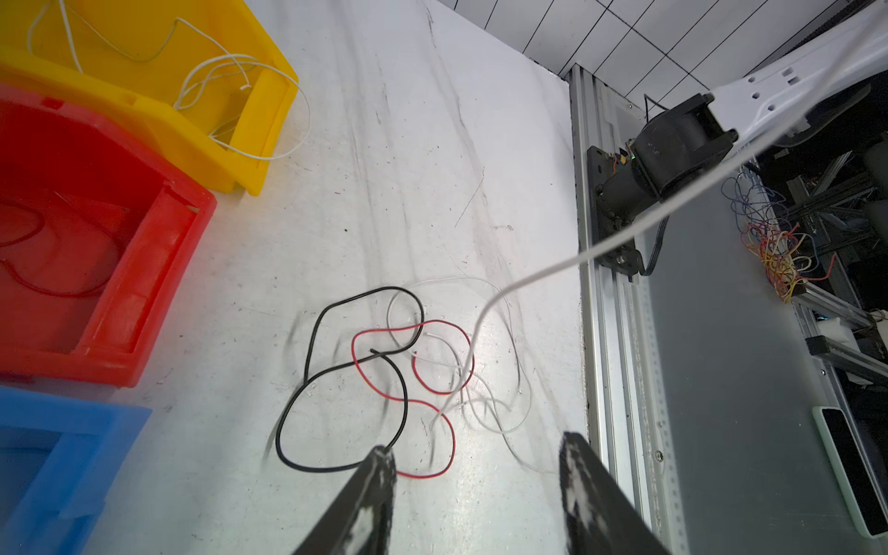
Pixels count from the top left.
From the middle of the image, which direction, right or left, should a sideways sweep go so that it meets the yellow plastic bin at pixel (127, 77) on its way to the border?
left
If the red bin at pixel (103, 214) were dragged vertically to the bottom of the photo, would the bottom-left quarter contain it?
yes
